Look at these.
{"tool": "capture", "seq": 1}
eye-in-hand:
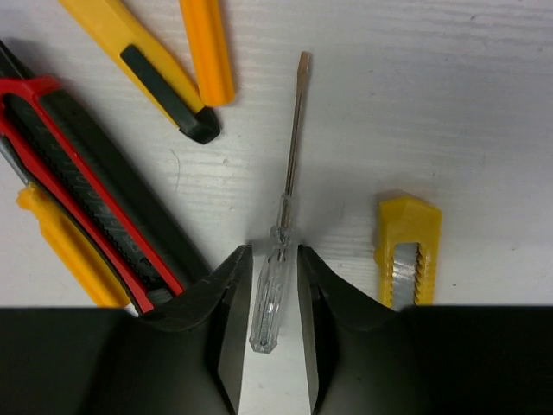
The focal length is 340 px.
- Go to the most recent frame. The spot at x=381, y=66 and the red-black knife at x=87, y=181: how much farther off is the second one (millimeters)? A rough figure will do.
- 22 millimeters
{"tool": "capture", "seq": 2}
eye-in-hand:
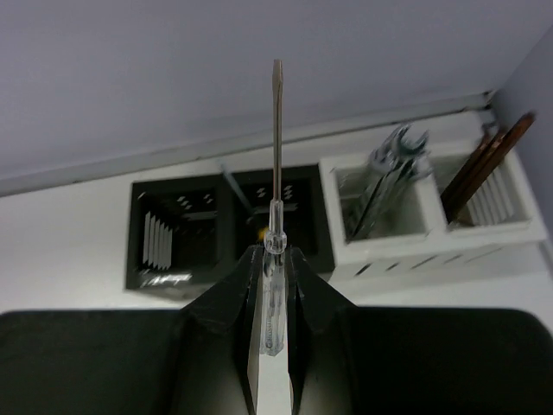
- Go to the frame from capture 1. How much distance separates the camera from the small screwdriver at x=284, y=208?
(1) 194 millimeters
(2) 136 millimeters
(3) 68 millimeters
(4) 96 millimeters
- (2)
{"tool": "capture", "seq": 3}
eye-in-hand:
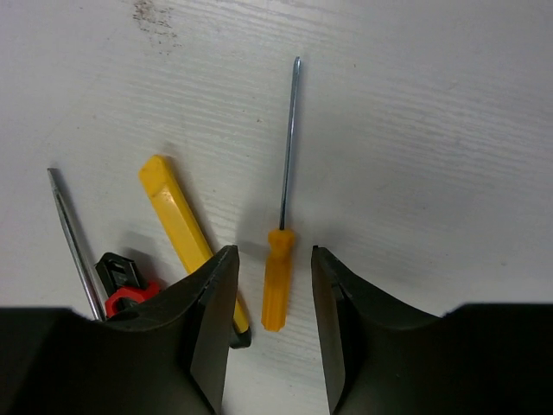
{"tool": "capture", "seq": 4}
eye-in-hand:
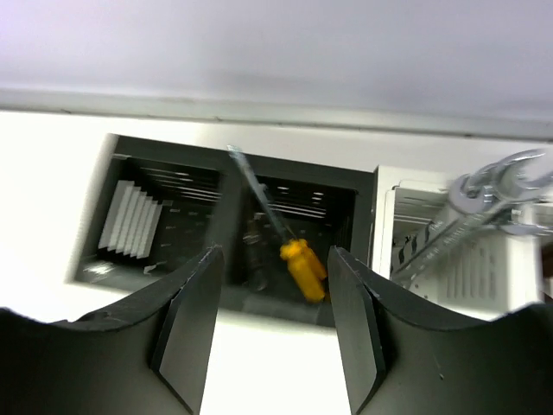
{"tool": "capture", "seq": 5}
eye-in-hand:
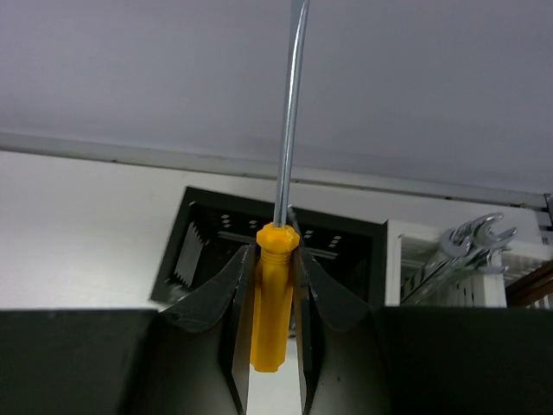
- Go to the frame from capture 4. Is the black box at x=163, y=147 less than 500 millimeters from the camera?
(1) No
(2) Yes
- (2)
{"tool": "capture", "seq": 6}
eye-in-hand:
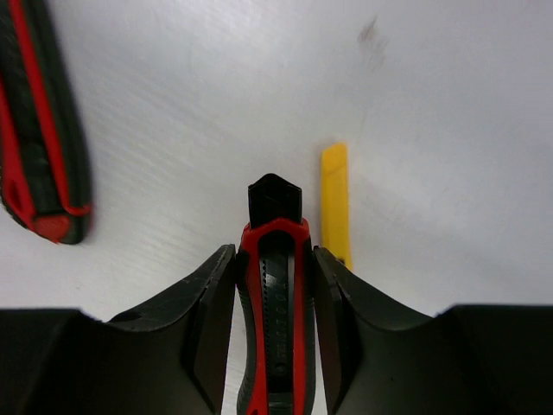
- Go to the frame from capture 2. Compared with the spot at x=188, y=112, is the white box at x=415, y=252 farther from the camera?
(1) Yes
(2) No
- (2)
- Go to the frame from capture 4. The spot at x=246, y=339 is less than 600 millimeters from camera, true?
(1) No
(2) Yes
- (2)
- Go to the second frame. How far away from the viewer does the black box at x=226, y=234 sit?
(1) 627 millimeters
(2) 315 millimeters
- (2)
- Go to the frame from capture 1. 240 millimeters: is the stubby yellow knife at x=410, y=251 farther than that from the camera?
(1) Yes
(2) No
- (2)
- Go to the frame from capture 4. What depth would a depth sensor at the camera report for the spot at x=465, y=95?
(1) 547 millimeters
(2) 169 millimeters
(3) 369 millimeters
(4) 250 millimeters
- (3)
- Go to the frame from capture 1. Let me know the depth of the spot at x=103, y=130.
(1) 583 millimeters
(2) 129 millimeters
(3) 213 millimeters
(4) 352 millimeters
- (2)
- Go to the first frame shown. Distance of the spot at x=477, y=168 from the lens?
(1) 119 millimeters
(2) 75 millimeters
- (1)
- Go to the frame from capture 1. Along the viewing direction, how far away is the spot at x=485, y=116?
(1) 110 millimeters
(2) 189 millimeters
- (1)
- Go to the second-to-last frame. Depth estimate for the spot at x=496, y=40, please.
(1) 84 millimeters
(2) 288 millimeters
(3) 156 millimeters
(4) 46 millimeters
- (2)
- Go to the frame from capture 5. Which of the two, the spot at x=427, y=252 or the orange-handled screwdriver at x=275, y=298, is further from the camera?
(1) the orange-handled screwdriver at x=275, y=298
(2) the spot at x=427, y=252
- (2)
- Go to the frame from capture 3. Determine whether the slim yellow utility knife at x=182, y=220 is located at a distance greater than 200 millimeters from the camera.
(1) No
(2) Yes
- (1)
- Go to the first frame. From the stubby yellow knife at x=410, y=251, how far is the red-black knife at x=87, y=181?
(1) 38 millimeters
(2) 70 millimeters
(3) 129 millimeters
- (3)
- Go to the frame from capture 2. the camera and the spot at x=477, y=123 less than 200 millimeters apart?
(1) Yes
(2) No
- (2)
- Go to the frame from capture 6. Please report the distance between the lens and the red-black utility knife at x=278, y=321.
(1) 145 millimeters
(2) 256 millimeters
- (1)
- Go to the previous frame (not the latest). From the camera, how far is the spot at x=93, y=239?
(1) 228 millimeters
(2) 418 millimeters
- (2)
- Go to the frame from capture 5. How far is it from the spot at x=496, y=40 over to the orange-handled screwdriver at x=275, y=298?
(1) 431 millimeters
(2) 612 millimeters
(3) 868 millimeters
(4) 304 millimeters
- (4)
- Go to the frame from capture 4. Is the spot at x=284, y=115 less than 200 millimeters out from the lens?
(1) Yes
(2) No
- (2)
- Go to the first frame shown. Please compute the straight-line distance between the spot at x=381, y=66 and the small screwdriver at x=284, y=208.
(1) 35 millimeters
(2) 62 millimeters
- (2)
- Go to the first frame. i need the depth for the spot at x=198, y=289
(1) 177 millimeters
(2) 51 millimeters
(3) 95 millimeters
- (3)
